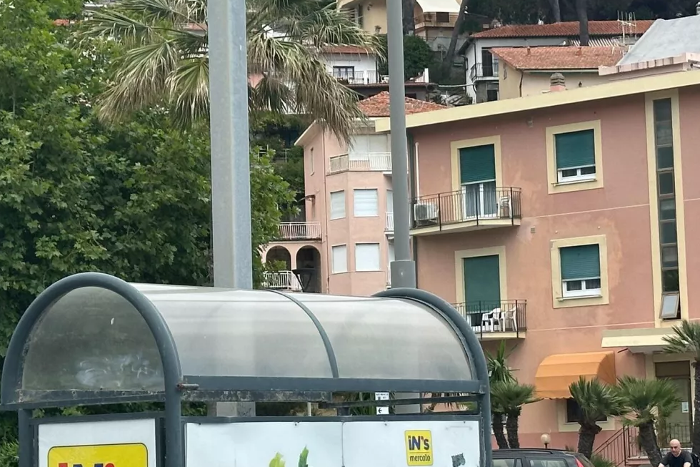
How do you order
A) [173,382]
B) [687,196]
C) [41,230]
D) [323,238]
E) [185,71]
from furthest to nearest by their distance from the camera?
[323,238], [687,196], [41,230], [185,71], [173,382]

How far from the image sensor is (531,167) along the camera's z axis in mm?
47686

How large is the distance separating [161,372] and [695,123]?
37.4 metres

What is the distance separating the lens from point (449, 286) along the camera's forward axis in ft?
163

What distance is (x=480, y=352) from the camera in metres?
10.5

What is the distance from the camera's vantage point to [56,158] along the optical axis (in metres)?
30.9

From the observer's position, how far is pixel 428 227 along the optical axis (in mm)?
49243

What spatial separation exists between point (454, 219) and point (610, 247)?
504 centimetres

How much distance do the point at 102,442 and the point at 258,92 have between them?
16262 millimetres

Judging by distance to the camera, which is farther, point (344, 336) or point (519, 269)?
point (519, 269)

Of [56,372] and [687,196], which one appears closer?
[56,372]

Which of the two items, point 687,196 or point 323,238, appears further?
point 323,238

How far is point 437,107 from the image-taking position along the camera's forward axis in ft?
215

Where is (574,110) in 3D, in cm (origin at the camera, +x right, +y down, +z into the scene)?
(652, -357, 4688)

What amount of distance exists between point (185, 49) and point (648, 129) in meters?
23.2

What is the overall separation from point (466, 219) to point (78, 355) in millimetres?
39353

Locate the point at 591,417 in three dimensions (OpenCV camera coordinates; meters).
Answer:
(5.30, 4.04, 35.62)

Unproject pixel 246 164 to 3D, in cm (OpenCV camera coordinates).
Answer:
(-73, -49, 1132)

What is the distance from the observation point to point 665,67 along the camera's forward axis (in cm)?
5265

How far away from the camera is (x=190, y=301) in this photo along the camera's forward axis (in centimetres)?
909

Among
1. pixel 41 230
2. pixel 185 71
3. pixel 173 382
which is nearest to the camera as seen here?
pixel 173 382

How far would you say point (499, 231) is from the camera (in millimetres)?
48472

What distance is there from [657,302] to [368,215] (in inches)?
1061
